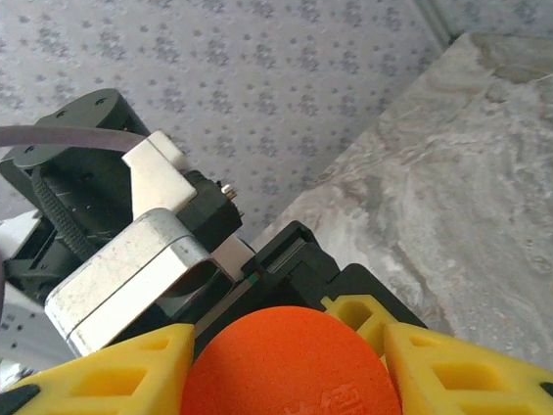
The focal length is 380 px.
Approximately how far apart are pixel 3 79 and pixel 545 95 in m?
0.80

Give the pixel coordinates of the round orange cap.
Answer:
[289, 373]

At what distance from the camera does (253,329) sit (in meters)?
0.08

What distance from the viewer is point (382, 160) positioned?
0.65m

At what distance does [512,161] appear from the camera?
0.47m

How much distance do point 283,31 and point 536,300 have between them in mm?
576

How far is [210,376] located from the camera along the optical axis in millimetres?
80

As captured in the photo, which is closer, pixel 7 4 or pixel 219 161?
pixel 7 4

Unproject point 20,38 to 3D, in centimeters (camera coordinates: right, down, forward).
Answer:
(-40.0, -26.4, 59.2)

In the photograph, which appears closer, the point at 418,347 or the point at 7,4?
the point at 418,347

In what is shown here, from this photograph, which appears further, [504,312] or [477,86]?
[477,86]

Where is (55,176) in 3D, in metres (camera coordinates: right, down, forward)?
(-0.106, -0.015, 0.184)

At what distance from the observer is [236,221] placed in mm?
141

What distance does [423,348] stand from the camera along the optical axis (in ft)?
0.25

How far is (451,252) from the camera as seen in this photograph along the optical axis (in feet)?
1.49

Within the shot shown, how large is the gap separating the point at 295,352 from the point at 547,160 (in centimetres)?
48.0

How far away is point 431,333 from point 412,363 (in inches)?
0.53

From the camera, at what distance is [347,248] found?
22.98 inches
